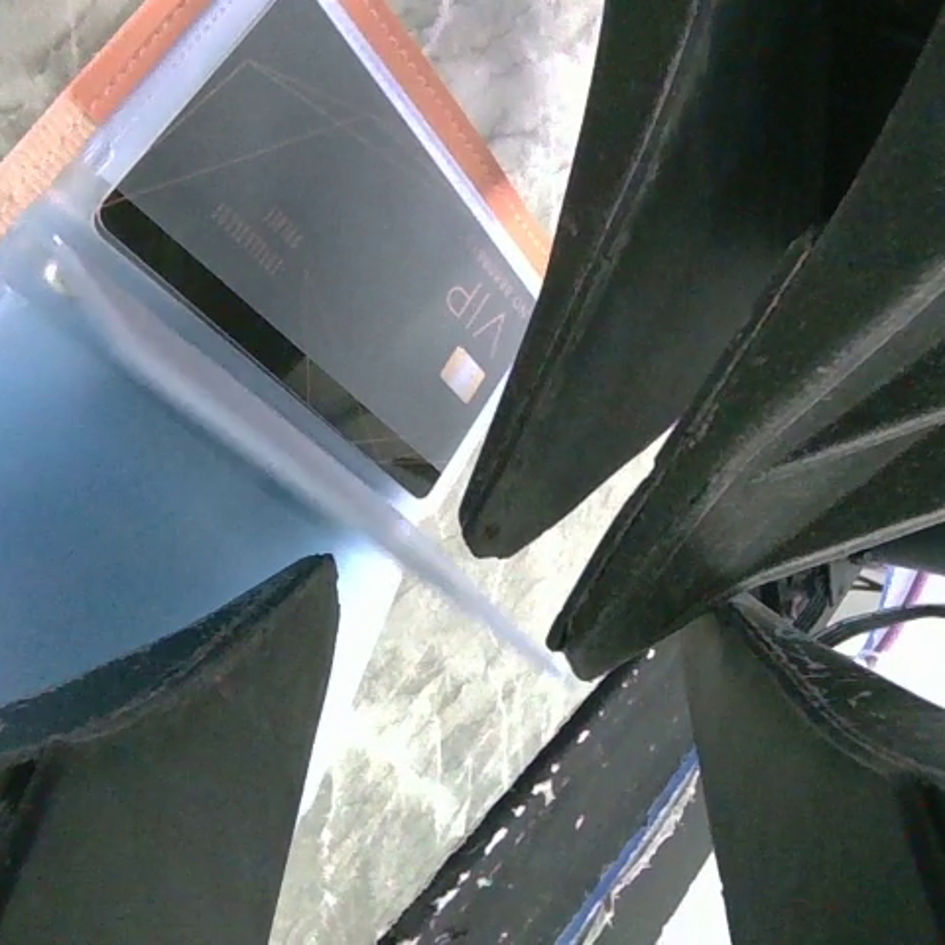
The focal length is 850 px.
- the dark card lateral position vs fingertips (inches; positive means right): -1.5
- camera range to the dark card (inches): 5.8
